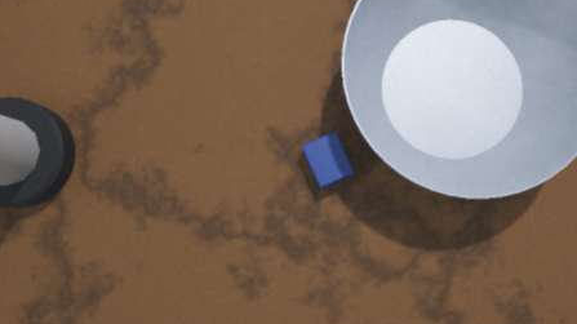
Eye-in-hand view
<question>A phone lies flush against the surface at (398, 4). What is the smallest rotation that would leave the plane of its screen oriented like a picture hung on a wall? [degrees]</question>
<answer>approximately 37 deg</answer>
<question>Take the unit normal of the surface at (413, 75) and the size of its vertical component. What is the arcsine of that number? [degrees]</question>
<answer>approximately 90 deg</answer>
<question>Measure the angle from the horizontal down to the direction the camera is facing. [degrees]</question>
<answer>approximately 81 deg</answer>
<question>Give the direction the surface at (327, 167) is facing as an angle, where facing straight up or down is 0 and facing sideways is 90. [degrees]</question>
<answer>approximately 0 deg</answer>
